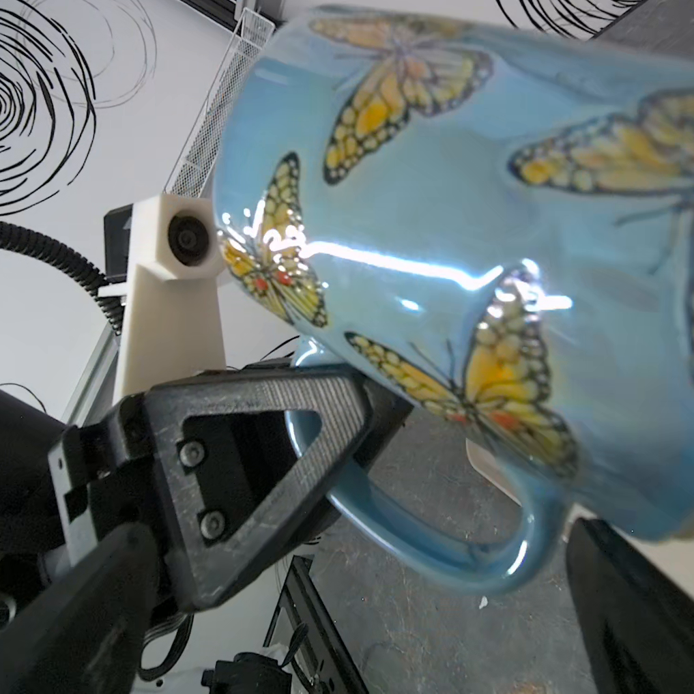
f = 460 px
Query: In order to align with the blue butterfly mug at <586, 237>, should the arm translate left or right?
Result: Right
